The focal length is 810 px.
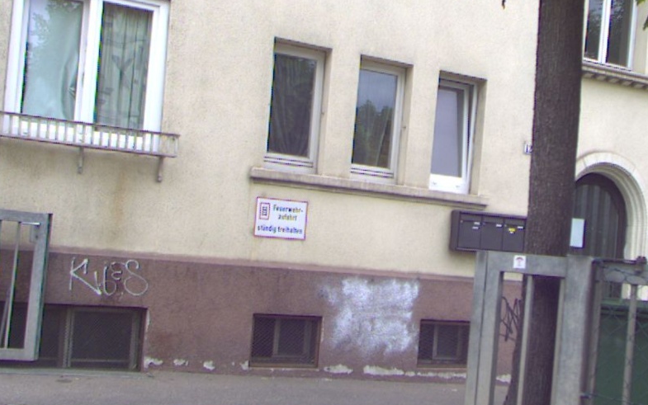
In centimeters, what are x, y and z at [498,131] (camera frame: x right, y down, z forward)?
(177, -69, 824)

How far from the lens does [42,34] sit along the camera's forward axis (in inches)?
269

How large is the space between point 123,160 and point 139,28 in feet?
3.64

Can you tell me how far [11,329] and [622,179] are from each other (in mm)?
6244

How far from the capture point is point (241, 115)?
726 centimetres

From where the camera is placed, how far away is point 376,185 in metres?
7.73

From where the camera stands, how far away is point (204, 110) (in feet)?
23.4

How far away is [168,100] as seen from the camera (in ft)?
23.0

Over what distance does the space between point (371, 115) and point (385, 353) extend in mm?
2262

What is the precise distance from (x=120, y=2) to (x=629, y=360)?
526 cm

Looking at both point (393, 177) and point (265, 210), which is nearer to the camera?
point (265, 210)

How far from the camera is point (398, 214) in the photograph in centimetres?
783

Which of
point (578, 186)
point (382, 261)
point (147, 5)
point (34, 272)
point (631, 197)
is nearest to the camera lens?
point (578, 186)

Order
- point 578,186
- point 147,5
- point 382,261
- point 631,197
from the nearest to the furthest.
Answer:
1. point 578,186
2. point 147,5
3. point 382,261
4. point 631,197

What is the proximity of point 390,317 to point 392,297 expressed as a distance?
188mm

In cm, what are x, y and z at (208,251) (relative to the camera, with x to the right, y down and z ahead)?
(-100, 42, 716)

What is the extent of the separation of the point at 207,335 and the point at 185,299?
37cm

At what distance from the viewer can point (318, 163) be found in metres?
7.68

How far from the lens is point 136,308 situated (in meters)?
6.81

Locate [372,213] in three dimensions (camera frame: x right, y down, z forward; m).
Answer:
(0.47, 0.10, 7.75)

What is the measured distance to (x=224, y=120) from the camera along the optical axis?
721 cm

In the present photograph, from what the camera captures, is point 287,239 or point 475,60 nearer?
point 287,239

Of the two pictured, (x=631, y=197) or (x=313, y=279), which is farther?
(x=631, y=197)
